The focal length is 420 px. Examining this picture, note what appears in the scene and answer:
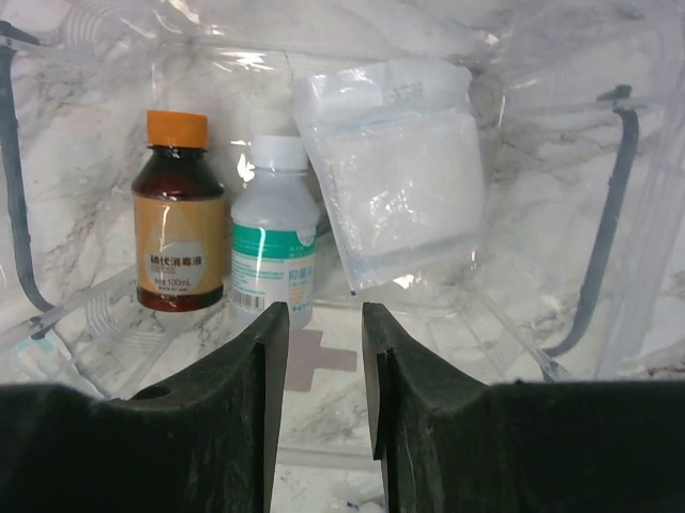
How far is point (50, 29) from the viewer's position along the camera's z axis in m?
0.22

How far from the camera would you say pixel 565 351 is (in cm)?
27.2

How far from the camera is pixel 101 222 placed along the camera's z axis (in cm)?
24.8

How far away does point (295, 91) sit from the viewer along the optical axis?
0.748 ft

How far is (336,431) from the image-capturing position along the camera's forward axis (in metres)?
0.29

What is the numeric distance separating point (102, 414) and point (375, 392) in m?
0.07

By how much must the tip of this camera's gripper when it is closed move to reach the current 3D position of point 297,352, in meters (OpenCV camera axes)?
(-0.024, 0.042, 0.122)

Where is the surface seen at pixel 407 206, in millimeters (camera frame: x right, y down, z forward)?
(36, -30, 243)

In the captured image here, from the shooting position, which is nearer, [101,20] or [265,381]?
[265,381]

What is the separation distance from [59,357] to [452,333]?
252 mm

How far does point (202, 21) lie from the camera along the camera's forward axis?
0.22 metres

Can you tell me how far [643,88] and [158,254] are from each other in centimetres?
27.2

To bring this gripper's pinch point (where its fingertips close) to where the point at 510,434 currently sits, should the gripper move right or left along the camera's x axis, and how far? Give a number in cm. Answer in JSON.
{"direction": "right", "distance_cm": 2.0}

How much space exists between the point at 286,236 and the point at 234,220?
2.8 cm

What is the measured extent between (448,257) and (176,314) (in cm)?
17.3

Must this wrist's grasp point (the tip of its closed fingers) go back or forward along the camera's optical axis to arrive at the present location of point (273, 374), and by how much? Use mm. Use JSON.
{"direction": "back", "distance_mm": 39}

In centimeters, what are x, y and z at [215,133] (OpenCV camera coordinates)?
(-7.2, -7.0, 23.4)

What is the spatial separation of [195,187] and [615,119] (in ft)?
0.75

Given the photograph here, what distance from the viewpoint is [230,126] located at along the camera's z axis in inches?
9.19

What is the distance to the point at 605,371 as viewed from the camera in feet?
0.90

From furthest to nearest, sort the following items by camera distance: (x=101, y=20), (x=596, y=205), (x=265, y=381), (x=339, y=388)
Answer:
1. (x=339, y=388)
2. (x=596, y=205)
3. (x=101, y=20)
4. (x=265, y=381)

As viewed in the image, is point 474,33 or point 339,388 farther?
point 339,388

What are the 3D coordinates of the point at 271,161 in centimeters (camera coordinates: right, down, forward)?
(-3.5, -4.6, 20.1)

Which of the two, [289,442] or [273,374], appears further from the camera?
[289,442]

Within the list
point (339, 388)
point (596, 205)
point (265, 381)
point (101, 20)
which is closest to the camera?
point (265, 381)

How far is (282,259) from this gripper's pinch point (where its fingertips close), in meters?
0.07

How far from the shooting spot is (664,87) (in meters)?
0.23
